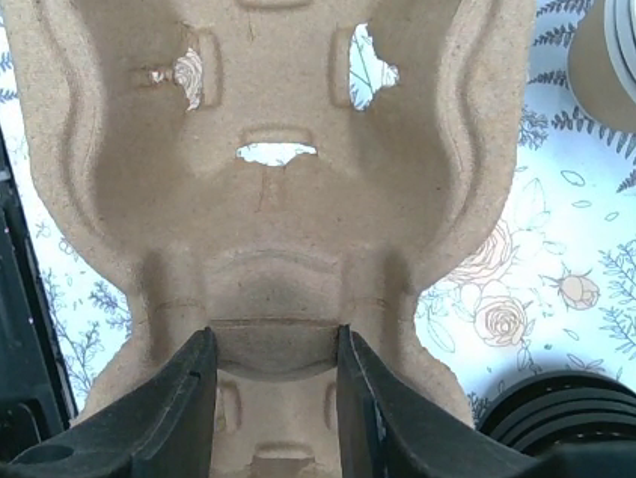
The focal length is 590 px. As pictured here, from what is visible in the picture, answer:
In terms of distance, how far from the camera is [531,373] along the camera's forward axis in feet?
0.996

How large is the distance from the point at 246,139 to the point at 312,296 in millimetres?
51

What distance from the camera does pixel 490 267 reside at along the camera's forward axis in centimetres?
30.2

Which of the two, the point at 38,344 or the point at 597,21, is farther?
the point at 38,344

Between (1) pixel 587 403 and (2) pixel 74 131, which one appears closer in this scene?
(2) pixel 74 131

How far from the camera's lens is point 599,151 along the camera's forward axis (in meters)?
0.292

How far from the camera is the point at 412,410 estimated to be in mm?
93

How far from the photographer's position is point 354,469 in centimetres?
10.9

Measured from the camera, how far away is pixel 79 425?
8.5cm

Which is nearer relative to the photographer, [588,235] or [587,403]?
[587,403]

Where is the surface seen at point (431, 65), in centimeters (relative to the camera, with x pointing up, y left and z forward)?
(3.6, -2.3, 12.6)

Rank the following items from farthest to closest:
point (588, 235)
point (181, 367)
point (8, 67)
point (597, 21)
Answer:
point (8, 67)
point (588, 235)
point (597, 21)
point (181, 367)

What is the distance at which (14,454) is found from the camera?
33.4 centimetres

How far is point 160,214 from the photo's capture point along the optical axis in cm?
14.7

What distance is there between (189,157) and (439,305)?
18.2cm

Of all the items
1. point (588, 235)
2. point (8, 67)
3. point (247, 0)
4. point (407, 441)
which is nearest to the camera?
point (407, 441)

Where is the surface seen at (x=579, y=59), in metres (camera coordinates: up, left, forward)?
(0.076, -0.110, 0.260)

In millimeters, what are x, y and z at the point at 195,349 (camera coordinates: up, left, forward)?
(-24, 27, 127)

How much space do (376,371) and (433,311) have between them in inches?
7.83

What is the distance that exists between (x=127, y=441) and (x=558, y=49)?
0.280m

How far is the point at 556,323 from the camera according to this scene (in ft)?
0.985

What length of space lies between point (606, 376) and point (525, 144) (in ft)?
0.382
